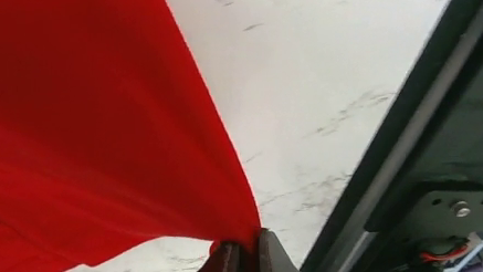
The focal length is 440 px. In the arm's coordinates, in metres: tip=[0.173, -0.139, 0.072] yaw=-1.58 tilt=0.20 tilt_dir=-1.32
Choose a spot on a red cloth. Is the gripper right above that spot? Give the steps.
Red cloth: pixel (61, 139)
Where the gripper would land: (219, 116)
Error right in the image ≈ -0.061 m
Error up in the image ≈ 0.016 m (measured parallel to the ground, though from here the point appears below the landing spot)
Image right, in the arm's axes = (cos(yaw), sin(yaw)) = (cos(-1.58), sin(-1.58)) = (-0.009, -1.000)
Image up, in the arm's axes = (-sin(yaw), cos(yaw)) = (1.000, -0.009)
Move = error right × image right + error up × image up = -0.061 × (-0.009, -1.000) + 0.016 × (1.000, -0.009) = (0.017, 0.061) m
Target = tip + move = (0.173, -0.139) + (0.017, 0.061) = (0.190, -0.078) m
Distance to move = √(0.017² + 0.061²) = 0.063 m
Lined up (within 0.02 m)? 0.063 ≥ 0.02, so no
